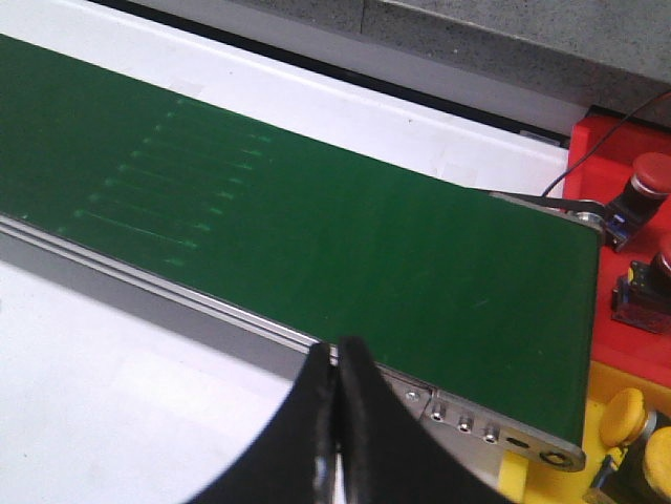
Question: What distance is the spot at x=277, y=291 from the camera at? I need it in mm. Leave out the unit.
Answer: 297

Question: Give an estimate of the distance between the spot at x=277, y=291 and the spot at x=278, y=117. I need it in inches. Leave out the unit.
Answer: 9.6

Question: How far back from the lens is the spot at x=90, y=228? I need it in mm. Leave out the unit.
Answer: 315

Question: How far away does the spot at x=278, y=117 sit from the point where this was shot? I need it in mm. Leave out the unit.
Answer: 491

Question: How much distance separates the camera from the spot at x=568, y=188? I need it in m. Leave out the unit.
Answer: 0.420

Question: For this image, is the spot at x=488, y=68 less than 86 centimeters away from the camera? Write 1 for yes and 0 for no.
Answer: 1

